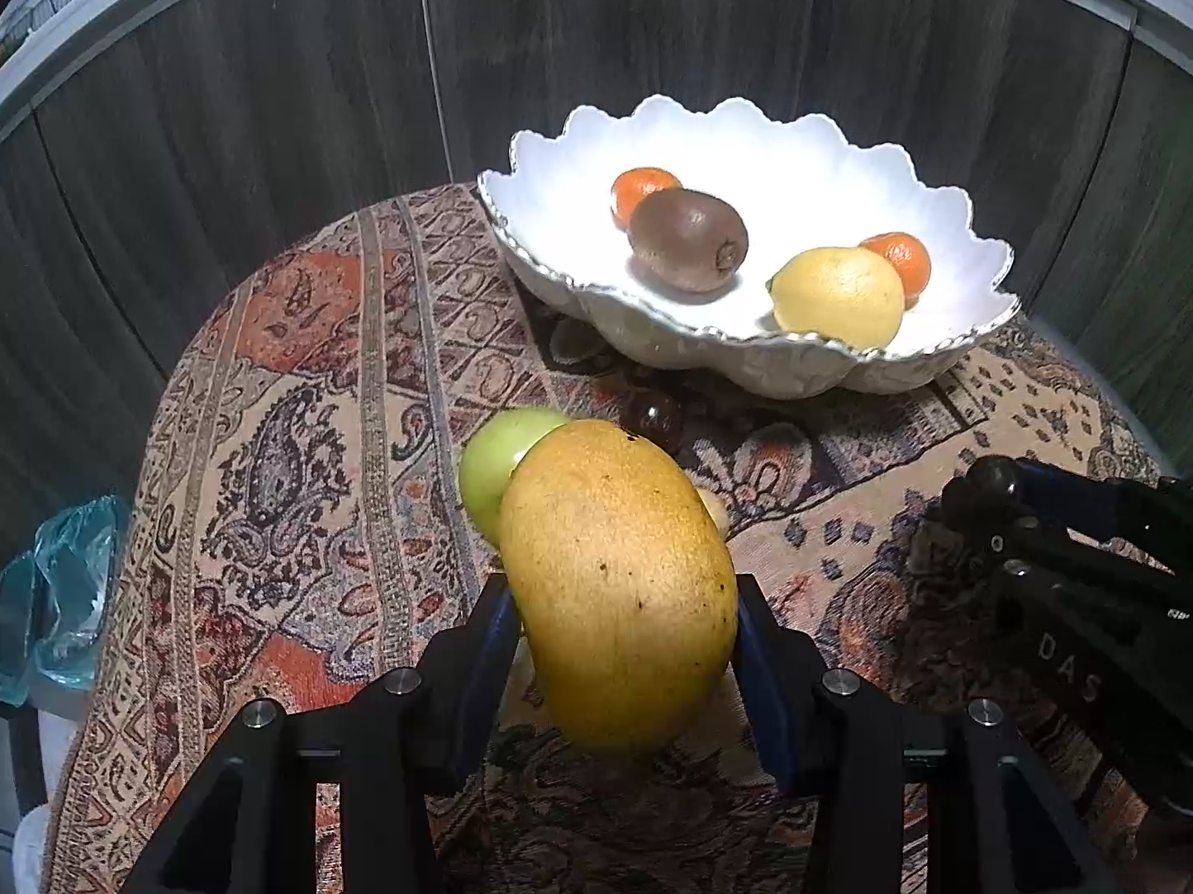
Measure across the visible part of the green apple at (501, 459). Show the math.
Actual size: about 4.0 cm
Endpoints: (469, 514), (533, 407)
Size in pixels = sqrt((533 - 469)^2 + (514 - 407)^2) = 125 px
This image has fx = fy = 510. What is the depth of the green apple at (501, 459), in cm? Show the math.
Distance from the camera = focal length * actual size / size in pixels = 510 * 4.0 / 125 = 16.3 cm
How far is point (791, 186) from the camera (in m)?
0.31
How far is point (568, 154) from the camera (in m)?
0.28
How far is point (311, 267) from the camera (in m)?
0.29
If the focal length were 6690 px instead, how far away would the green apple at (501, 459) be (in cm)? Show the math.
Distance from the camera = focal length * actual size / size in pixels = 6690 * 4.0 / 125 = 214.1 cm
